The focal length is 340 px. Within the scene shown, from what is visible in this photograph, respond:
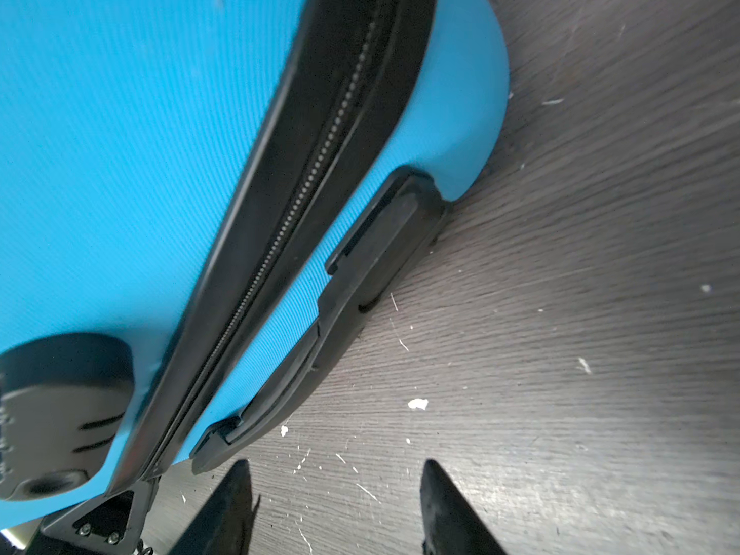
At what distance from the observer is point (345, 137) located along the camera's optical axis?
7.4 cm

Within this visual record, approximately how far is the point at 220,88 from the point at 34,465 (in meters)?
0.126

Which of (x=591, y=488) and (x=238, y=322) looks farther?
(x=591, y=488)

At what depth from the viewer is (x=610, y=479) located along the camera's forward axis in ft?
0.442

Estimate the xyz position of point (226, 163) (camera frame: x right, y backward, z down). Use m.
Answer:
(-0.030, -0.067, -0.022)

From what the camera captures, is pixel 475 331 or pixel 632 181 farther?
pixel 475 331

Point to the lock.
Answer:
(51, 416)

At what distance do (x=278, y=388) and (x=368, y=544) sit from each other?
0.127m

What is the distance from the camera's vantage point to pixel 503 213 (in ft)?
0.511

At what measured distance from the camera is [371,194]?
4.02 inches

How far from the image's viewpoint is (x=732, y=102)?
0.113 metres

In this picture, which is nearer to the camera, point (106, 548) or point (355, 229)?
point (355, 229)

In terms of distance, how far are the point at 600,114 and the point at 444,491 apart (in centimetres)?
13.2

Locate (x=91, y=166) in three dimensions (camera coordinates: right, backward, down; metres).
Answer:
(-0.049, -0.056, -0.019)

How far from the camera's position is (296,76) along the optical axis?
0.061m

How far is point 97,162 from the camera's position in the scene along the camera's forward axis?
0.056 m

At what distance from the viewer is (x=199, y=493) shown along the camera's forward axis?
39.0cm

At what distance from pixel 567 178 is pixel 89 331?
167 millimetres
